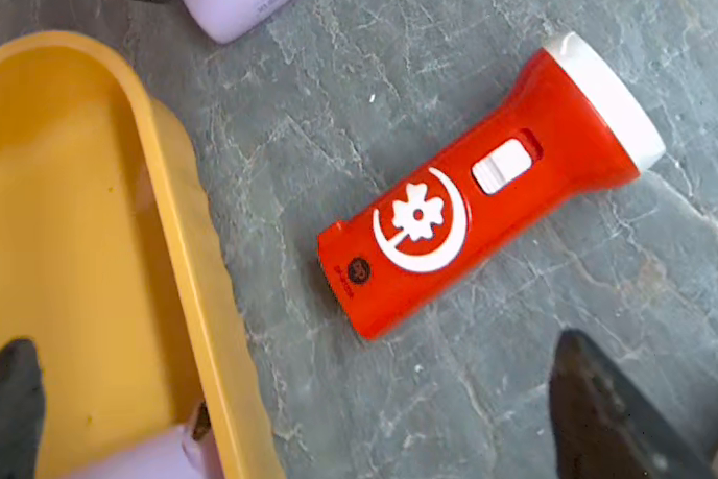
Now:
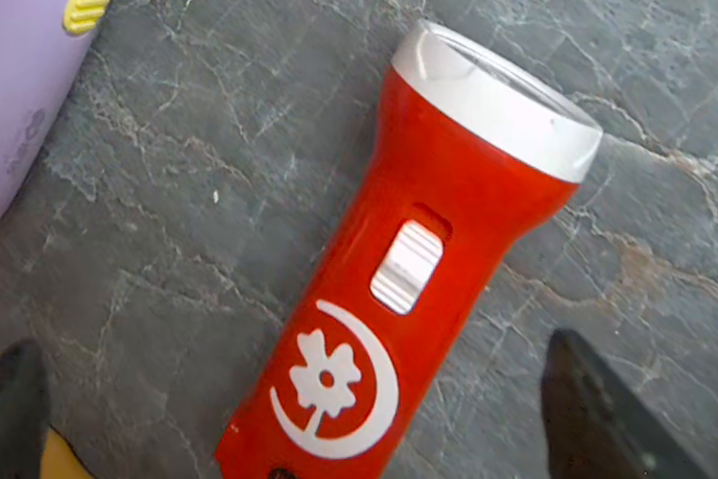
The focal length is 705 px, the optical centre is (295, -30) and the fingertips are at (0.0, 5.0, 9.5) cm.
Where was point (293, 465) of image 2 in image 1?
[371, 260]
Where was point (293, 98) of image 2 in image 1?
[452, 60]
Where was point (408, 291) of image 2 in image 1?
[497, 180]
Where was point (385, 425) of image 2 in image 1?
[444, 262]
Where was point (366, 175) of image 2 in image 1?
[494, 109]
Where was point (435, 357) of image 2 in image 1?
[495, 240]
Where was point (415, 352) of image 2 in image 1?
[484, 227]
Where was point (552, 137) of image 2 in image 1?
[636, 132]
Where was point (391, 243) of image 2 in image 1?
[497, 147]
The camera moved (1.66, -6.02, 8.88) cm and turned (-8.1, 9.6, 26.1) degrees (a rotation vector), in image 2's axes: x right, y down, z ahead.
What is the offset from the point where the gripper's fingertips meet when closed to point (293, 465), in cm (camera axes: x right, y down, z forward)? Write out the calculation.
Match in image 1: (371, 260)
Lens distortion: small
Without the rotation = (371, 260) rotated by (8.1, -9.6, -26.1) degrees = (347, 116)
Shift in y = 116 − 465 = -349 px
Pixels from centre = 116 − (-30) = 146 px
Depth = (focal length × move down − pixels from centre × move ahead) / shift = (705 × (-6.02) − 146 × 8.88) / (-349) = (-4244.1 − 1296.48) / (-349) = -5540.58 / (-349) = 15.9 cm
Right of the camera ≈ 0.0 cm
Down from the camera ≈ 10.5 cm
Offset = (right, down, depth) − fingertips = (0.0, 10.5, 15.9) − (0.0, 5.0, 9.5) = (0.0, 5.5, 6.4) cm
Would the fingertips close on that exact spot? no
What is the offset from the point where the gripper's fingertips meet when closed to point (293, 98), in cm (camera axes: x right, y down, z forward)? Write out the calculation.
Match in image 1: (452, 60)
Lens distortion: small
Without the rotation = (452, 60) rotated by (8.1, -9.6, -26.1) degrees = (336, -88)
Shift in y = -88 − 98 = -186 px
Pixels from centre = -88 − (-30) = -58 px
Depth = (focal length × move down − pixels from centre × move ahead) / shift = (705 × (-6.02) − (-58) × 8.88) / (-186) = (-4244.1 − (-515.04)) / (-186) = -3729.06 / (-186) = 20.0 cm
Right of the camera ≈ 0.0 cm
Down from the camera ≈ 3.4 cm
Offset = (right, down, depth) − fingertips = (0.0, 3.4, 20.0) − (0.0, 5.0, 9.5) = (0.0, -1.6, 10.5) cm
Would the fingertips close on that exact spot? no
